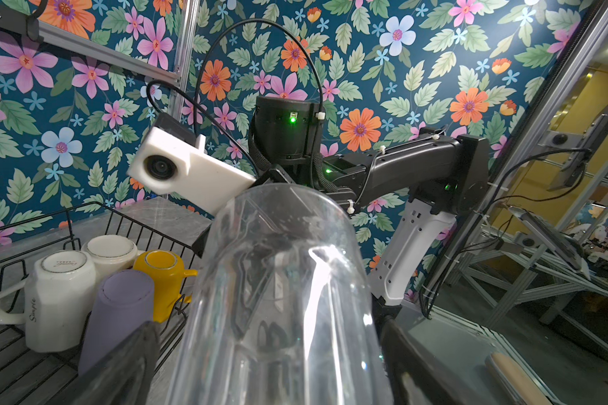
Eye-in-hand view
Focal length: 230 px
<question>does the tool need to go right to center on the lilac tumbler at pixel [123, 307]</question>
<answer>no</answer>
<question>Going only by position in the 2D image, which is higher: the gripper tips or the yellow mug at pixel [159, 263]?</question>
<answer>In the 2D image, the yellow mug at pixel [159, 263] appears higher than the gripper tips.</answer>
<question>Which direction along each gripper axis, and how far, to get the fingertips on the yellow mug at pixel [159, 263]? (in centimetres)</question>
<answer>It's 18.3 centimetres left, 16.3 centimetres down and 23.8 centimetres forward in the gripper's frame.</answer>
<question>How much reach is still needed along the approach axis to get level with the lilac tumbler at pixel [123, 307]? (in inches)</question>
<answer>I'd say 4.9 inches.</answer>
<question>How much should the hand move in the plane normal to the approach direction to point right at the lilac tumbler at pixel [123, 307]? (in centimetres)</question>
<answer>Go 16.8 centimetres left and 12.7 centimetres down.</answer>
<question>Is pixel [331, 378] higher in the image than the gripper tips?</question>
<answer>No.</answer>
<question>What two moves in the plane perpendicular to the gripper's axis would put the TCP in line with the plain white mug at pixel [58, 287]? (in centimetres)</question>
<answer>Go 26.4 centimetres left and 12.6 centimetres down.</answer>
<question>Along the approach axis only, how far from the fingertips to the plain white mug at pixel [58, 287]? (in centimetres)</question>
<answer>About 15.2 centimetres, forward only.</answer>
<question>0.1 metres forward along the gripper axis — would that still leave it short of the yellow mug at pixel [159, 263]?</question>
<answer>yes</answer>
